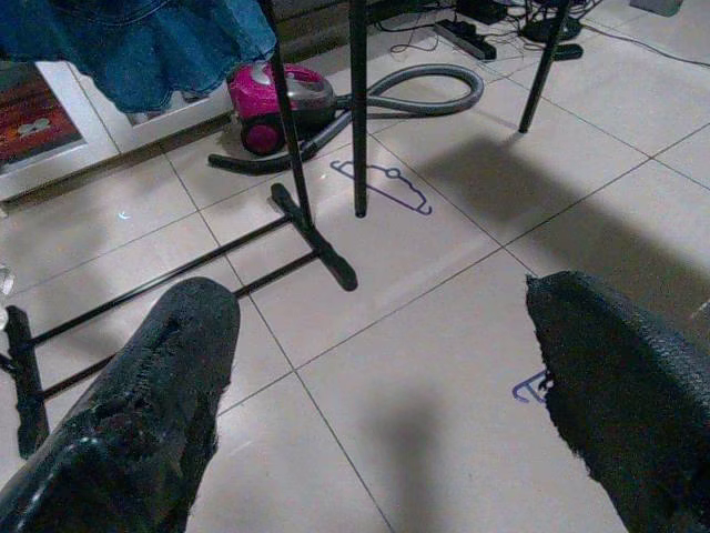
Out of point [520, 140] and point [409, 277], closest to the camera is point [409, 277].
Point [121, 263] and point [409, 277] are 67.2 cm apart.
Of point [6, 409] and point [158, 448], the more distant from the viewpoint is point [6, 409].
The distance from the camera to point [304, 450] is 76.0 cm.
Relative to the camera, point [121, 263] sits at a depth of 104.5 cm.
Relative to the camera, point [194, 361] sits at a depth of 7.4 cm.
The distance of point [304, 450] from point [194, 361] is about 75.3 cm.
